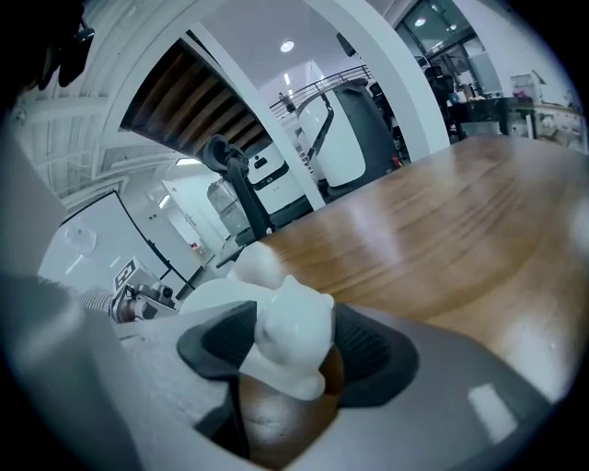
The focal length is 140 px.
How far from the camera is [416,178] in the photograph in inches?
9.08

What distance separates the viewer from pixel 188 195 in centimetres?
281.4

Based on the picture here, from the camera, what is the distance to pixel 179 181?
8.738 feet

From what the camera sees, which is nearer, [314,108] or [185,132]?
[314,108]

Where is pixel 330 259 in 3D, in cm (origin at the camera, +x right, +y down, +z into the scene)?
(4.9, 3.6, 19.2)

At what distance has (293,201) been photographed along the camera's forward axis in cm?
177.0

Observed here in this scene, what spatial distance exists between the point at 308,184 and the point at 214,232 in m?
3.324

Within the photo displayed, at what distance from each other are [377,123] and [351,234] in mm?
1273

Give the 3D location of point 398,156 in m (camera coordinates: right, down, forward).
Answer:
(0.907, -0.688, 0.963)

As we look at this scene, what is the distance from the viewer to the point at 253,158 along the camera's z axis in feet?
4.926

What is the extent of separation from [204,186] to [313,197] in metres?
3.797

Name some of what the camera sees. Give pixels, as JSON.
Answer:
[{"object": "dish", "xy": [292, 336]}]

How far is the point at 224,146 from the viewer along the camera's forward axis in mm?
479

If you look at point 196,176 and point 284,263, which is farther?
point 196,176

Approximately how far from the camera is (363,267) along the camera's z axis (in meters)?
0.149

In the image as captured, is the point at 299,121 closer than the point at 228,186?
Yes

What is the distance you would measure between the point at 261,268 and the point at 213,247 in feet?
10.433

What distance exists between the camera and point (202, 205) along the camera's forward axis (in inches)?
125.66
